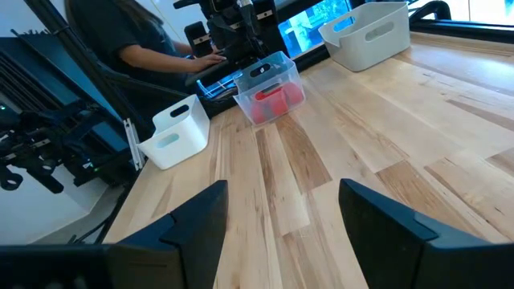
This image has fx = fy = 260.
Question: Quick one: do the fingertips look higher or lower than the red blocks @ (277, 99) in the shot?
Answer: lower

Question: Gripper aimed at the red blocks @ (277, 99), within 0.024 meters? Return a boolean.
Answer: false

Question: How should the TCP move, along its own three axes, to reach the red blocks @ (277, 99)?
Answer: right: 0.019 meters / down: 0.042 meters / forward: 0.421 meters

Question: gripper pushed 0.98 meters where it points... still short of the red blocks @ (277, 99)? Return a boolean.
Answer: false

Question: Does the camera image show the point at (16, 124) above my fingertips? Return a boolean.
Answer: true

